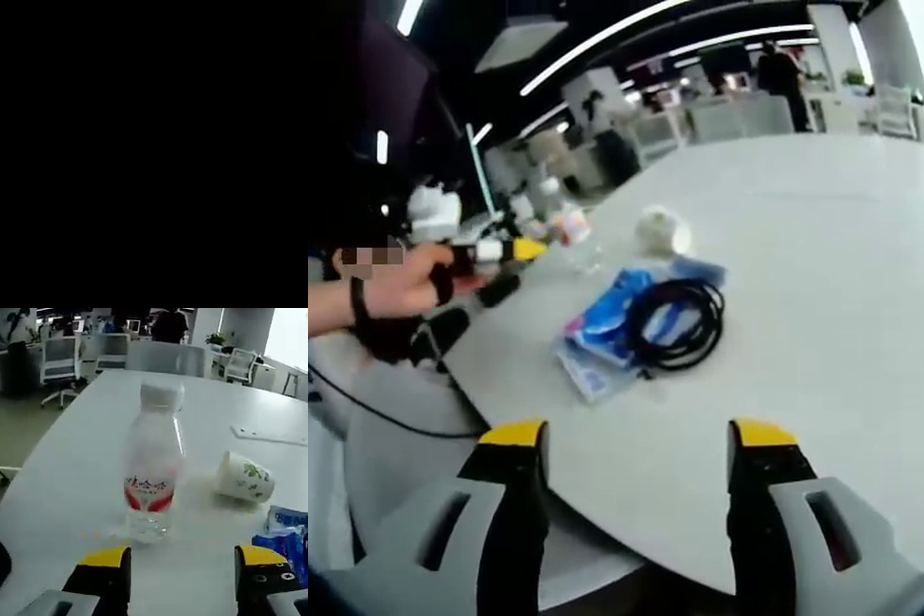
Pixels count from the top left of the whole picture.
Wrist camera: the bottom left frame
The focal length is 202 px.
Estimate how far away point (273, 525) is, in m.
0.252
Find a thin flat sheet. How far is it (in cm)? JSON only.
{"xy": [270, 436], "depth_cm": 51.5}
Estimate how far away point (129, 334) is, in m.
1.972
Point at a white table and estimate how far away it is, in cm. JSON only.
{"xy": [87, 452], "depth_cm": 33.1}
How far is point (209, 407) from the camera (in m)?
0.607
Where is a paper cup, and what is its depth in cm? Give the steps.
Pixel: (245, 478)
Edge pixels: (240, 499), (251, 460)
Apparent span = √((251 − 240)² + (499 − 460)²) = 41 px
Actual span ≈ 5.7 cm
Depth = focal length × actual span ÷ apparent span = 202 × 5.7 ÷ 41 = 28.1 cm
